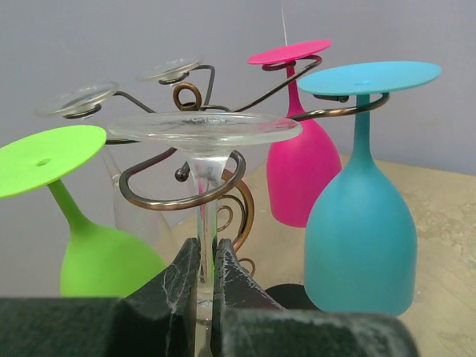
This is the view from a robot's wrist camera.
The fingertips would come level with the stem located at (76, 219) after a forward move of 4.7 centimeters.
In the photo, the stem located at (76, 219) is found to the left of the gripper.
